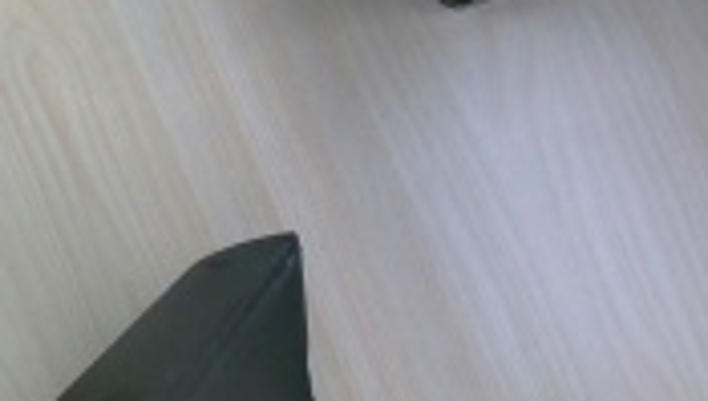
### Tell me the distance from the camera to the spot at x=301, y=184. (Unit: mm) Roughly is fine. Say it as you would aloud.
Three hundred eighty-three millimetres.

### How far from the spot at x=693, y=26 is the spot at x=556, y=236, in mm? Roughly is fine. Say it as you would aloud.
One hundred sixteen millimetres.

### Tell me the distance from the camera to the spot at x=536, y=232. (Unit: mm) Roughly is fine. Say it as you would aloud.
Three hundred eighty-five millimetres.

### Give the 3D distance separating the spot at x=26, y=366 and the spot at x=325, y=26. (Unit: mm) Roughly is fine. Say it as you would aloud.
One hundred eighty-three millimetres.

### Give me the depth of the spot at x=487, y=249. (Unit: mm) Roughly is fine. Say it as you would aloud.
Three hundred eighty-five millimetres.

### dist the spot at x=487, y=249 to the spot at x=536, y=232, in mm? Roughly is fine. Say it as you would aloud.
Twenty-three millimetres.

### Depth reading at the spot at x=693, y=26, in mm? Roughly is fine. Say it as you would aloud.
Three hundred eighty-three millimetres.

